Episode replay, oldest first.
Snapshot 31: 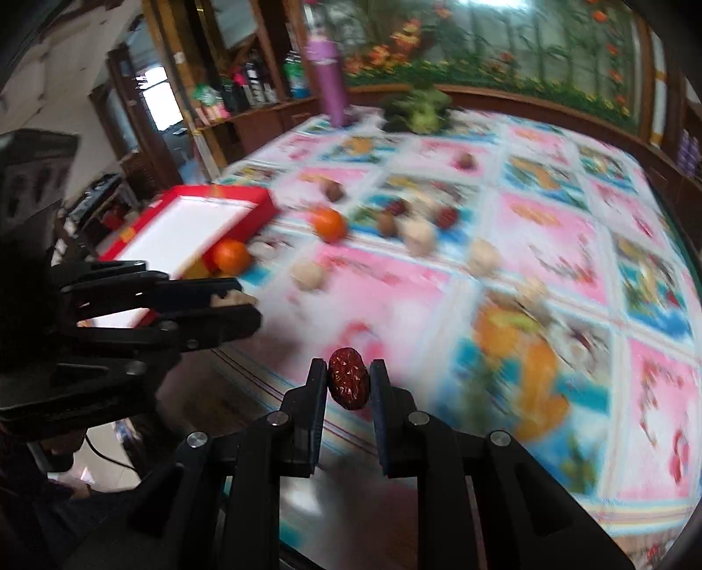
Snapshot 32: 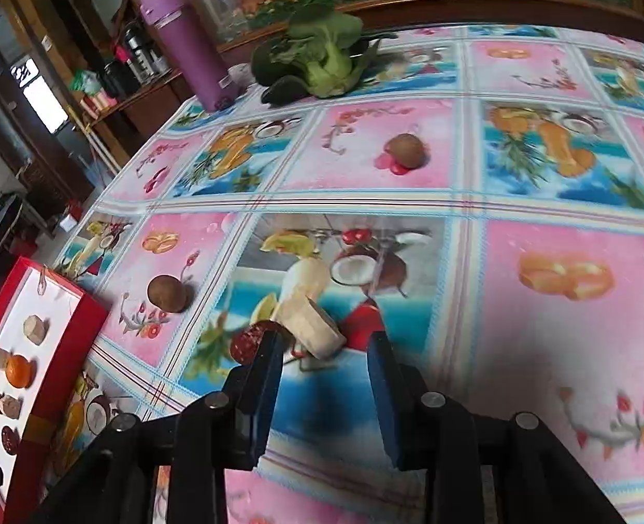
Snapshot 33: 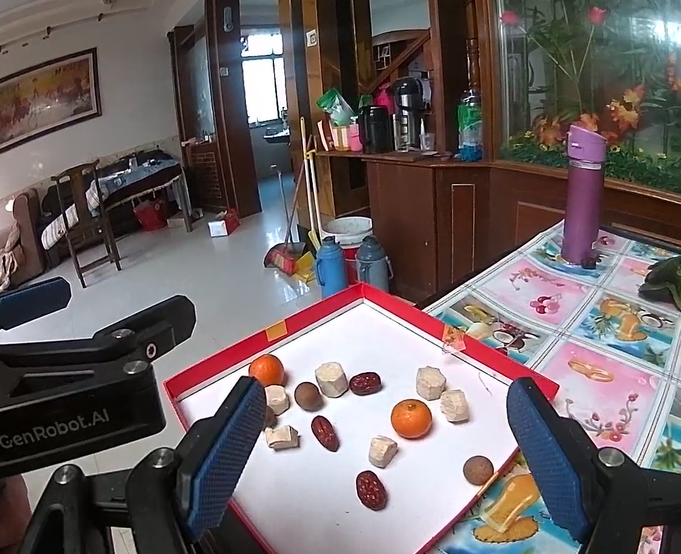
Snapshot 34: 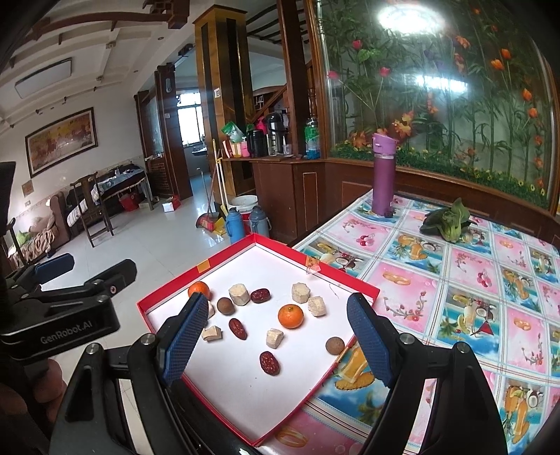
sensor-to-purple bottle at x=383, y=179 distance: 50.6 centimetres.
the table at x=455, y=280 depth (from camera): 29.1 centimetres.
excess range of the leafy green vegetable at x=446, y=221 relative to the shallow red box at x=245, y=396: 18.7 centimetres.
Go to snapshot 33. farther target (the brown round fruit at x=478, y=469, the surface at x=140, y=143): The surface at x=140, y=143.
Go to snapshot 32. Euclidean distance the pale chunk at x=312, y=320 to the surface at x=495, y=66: 32.4 centimetres.
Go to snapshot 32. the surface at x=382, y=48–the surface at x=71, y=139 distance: 468.9 centimetres.
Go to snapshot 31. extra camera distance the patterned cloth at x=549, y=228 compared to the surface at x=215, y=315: 9.6 centimetres.
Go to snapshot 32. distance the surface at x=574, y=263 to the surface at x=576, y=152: 9.9 centimetres.
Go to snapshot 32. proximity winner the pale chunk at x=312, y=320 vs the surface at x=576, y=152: The pale chunk at x=312, y=320.
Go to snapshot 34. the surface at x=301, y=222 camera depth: 171.5 centimetres.
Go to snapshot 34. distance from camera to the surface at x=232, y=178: 208.8 centimetres.
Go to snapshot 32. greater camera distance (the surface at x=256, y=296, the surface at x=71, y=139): The surface at x=71, y=139.
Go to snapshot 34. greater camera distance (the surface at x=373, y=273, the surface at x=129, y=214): The surface at x=129, y=214.
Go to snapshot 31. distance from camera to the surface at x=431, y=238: 19.4 centimetres.
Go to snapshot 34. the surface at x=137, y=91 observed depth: 306.3 centimetres.
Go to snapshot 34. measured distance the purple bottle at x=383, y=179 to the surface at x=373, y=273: 28.8 centimetres.
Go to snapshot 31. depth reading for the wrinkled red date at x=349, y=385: 11.4 centimetres.
